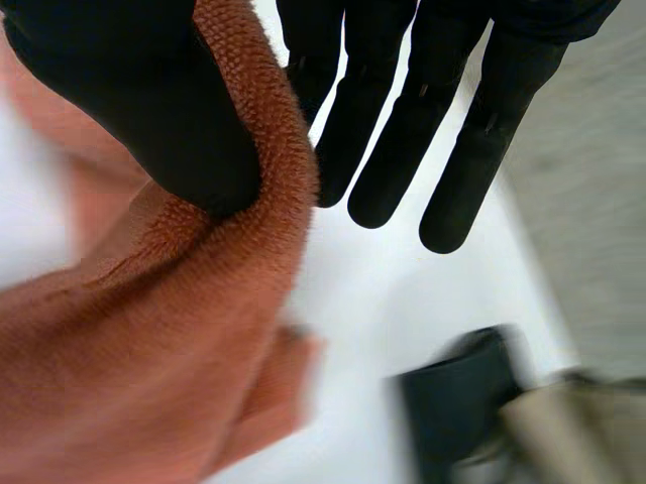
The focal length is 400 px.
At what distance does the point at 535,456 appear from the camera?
0.848 ft

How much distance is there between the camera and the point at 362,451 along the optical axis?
287 millimetres

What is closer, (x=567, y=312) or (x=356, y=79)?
(x=356, y=79)

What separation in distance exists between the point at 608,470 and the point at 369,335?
175 millimetres

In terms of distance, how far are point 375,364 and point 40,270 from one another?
24.1cm

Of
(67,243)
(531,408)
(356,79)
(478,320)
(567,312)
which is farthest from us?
(567,312)

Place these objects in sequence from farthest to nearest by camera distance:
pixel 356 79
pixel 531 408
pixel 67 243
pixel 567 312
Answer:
pixel 567 312, pixel 531 408, pixel 67 243, pixel 356 79

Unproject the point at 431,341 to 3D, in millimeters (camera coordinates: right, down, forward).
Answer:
(107, 98, 380)

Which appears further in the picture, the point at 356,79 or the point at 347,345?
the point at 347,345

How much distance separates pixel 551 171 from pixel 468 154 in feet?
1.85

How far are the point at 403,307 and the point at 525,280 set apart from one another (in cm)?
29.8

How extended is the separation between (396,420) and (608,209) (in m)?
0.45

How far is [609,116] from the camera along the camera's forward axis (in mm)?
528

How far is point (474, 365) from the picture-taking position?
12.14 inches

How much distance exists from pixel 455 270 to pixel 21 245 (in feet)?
1.30

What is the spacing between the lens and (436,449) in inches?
11.11

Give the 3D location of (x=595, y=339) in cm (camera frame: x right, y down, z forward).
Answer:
(40.4, 14.8, 57.7)

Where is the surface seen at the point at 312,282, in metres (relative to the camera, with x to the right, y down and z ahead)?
(-0.006, 0.035, 0.314)

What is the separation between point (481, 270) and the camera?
493 mm

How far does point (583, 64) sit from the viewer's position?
539mm

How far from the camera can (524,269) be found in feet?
1.92

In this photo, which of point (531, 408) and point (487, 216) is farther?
point (487, 216)

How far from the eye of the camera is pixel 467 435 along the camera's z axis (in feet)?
0.93
